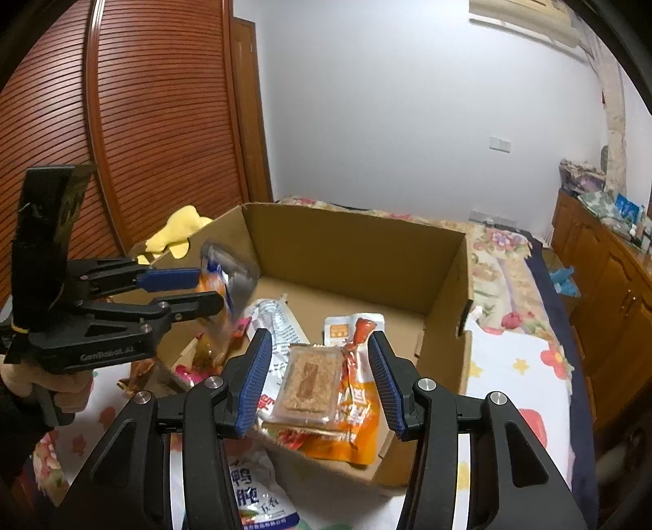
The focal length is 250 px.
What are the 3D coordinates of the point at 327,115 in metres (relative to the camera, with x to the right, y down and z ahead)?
(0.058, -1.197, 1.690)

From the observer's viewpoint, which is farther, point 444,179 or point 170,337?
point 444,179

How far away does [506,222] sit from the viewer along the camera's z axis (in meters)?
1.550

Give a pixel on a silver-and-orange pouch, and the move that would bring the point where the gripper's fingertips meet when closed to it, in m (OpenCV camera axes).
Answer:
[230, 273], offset (-0.070, -0.034, 0.056)

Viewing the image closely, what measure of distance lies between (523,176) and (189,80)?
2.117 metres

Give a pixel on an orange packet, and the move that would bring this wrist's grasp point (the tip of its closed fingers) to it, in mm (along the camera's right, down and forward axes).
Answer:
(359, 411), offset (33, 88, 64)

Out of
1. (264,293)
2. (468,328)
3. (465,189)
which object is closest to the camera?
(468,328)

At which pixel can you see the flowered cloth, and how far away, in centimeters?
(514, 367), 21.2 centimeters

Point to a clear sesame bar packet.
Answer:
(310, 377)

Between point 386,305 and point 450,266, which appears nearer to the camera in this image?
point 450,266

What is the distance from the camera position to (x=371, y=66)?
4.358 ft

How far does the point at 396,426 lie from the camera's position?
2.63 inches

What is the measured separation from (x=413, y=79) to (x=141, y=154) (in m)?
1.692

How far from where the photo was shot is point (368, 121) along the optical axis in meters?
1.604

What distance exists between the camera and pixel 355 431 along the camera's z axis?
180 millimetres

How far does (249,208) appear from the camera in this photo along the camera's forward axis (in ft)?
1.123

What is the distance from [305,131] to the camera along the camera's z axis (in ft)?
6.047

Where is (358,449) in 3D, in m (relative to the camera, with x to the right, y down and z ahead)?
(0.031, 0.147, 0.165)

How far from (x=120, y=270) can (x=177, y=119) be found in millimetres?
924

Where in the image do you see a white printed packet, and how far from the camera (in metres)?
(277, 326), 0.283 metres

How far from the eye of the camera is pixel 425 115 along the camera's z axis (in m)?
1.405

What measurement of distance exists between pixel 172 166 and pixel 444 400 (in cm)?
105.0
